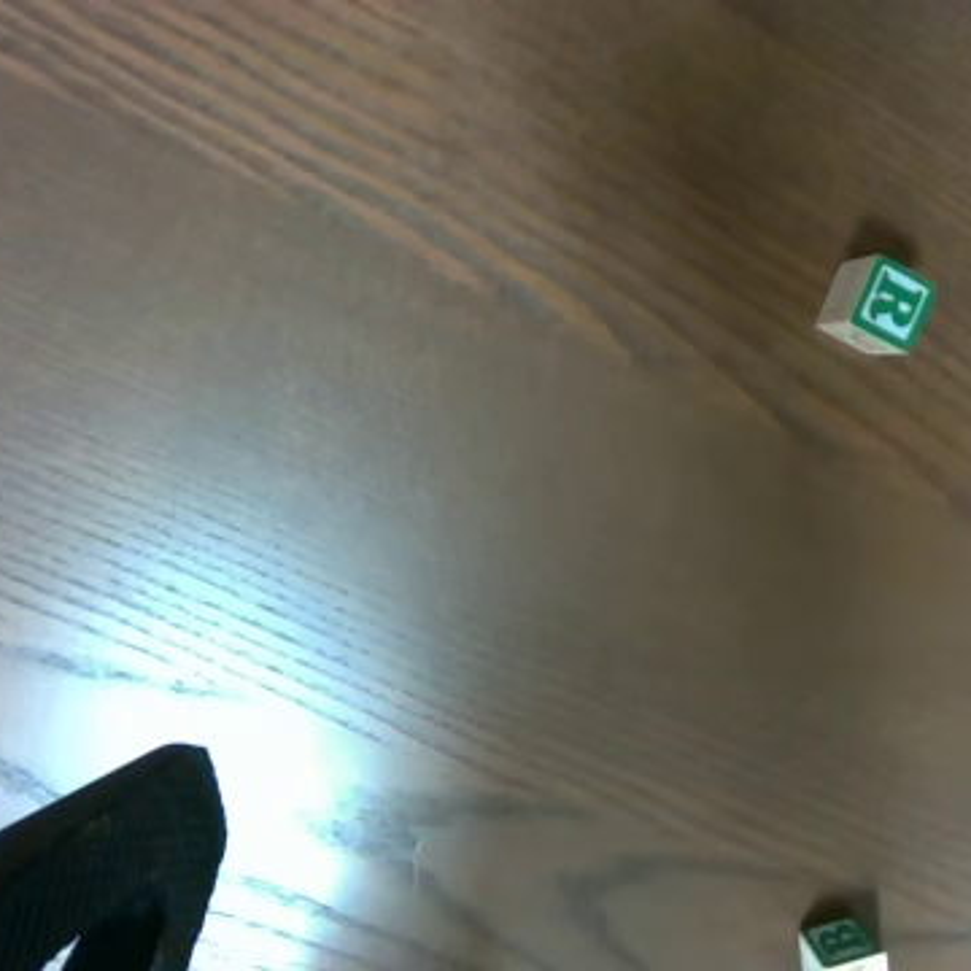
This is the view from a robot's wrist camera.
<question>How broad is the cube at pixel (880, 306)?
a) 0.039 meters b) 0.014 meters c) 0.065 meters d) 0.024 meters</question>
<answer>a) 0.039 meters</answer>
